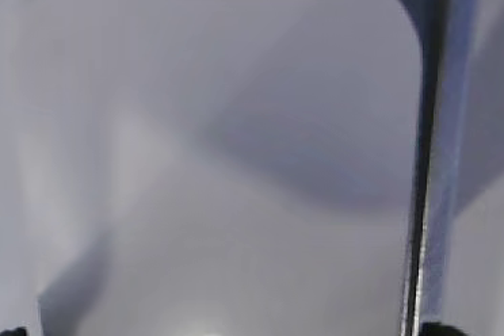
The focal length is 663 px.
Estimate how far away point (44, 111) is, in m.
0.106
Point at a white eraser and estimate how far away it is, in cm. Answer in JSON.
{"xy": [213, 172], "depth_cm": 10.6}
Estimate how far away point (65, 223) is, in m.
0.110
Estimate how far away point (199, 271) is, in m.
0.111
